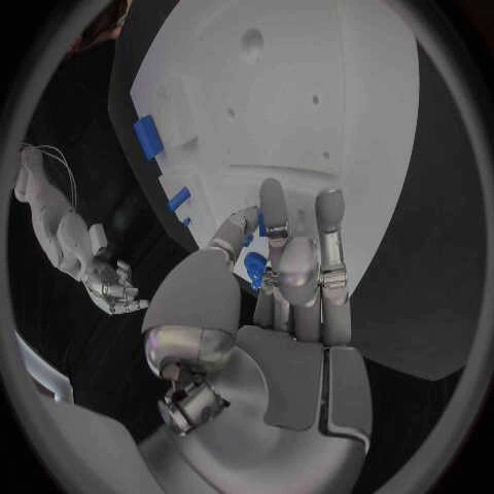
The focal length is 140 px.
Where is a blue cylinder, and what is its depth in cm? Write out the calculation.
Pixel: (184, 195)
Edges: (169, 208), (189, 190)
Size in pixels = √((189 − 169)² + (208 − 190)²) = 27 px
Actual size ≈ 3.8 cm
Distance = focal length × actual size / size in pixels = 140 × 3.8 / 27 = 19.7 cm
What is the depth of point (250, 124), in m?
0.098
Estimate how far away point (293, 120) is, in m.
0.080
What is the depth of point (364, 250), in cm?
10.7
